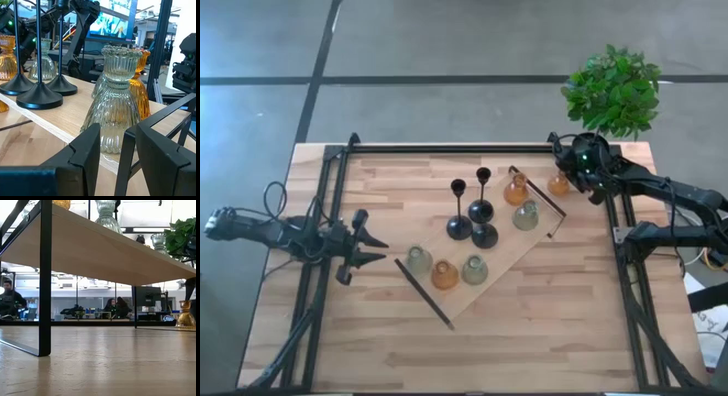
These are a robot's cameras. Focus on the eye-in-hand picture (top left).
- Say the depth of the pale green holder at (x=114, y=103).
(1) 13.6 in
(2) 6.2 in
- 2
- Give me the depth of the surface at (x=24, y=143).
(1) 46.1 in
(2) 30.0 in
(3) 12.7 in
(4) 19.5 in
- 4
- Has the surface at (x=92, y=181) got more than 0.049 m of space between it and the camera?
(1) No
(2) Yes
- 2
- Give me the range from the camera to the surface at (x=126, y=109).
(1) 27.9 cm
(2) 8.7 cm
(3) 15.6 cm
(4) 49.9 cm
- 3
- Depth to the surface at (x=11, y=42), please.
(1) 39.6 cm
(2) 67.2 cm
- 1
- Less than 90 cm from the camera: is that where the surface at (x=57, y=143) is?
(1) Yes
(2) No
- 1
